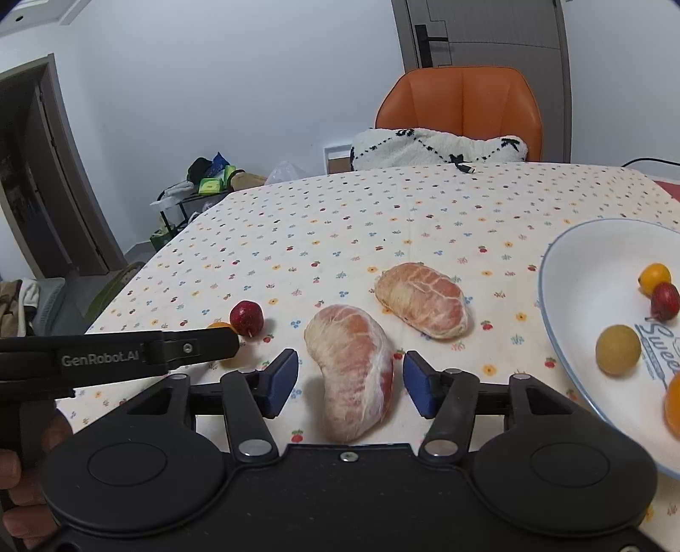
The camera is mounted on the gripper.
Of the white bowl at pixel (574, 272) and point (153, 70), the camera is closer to the white bowl at pixel (574, 272).
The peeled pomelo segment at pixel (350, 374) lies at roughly 14.1 cm from the camera.
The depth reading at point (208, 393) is 8.5 cm.
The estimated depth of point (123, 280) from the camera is 205.2 cm.
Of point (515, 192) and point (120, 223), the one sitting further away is point (120, 223).
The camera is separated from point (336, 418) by 13.0 cm.
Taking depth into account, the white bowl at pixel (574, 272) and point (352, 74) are 160.0 cm apart.
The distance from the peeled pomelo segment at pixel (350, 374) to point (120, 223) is 286.5 cm.
